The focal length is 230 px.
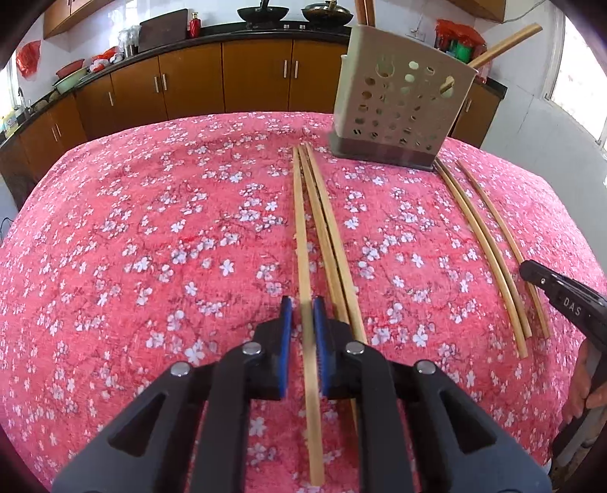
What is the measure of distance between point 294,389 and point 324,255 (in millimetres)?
84

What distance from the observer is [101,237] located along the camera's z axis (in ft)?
0.470

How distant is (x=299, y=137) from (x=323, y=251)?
164 mm

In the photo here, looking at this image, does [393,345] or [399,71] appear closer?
[393,345]

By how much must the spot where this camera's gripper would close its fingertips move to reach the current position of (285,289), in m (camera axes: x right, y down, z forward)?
(-0.010, -0.010, 0.005)

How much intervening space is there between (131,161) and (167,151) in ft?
0.159

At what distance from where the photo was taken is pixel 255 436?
0.084 metres

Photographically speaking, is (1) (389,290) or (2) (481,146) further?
(2) (481,146)

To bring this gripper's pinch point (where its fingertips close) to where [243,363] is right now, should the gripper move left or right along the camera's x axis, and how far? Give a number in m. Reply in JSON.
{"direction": "left", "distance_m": 0.017}

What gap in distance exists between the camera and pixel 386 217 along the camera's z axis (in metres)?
0.179

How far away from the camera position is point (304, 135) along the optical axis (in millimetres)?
253

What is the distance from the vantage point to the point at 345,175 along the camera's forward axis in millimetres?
210

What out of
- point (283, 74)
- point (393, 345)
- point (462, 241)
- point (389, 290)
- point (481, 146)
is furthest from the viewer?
point (481, 146)

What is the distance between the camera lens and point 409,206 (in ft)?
0.628

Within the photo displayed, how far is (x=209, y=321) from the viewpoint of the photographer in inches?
4.66

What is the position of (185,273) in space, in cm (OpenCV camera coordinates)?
(-7.4, 1.7, 13.4)

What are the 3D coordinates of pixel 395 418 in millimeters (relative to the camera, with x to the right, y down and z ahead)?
(22, 41, 41)

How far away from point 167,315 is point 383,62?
250 mm

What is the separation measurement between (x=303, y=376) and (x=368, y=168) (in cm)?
19.9

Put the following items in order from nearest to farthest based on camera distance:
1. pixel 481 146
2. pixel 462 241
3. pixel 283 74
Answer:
pixel 462 241
pixel 283 74
pixel 481 146

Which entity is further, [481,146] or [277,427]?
[481,146]

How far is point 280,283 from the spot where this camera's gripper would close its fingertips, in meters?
0.020

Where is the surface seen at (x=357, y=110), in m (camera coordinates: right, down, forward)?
(0.053, -0.130, 0.190)

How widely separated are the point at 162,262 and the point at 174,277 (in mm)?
17

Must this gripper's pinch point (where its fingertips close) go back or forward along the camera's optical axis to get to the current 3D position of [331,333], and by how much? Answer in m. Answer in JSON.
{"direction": "back", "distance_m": 0.048}

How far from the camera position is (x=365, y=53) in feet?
0.456

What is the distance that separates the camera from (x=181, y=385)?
50 mm
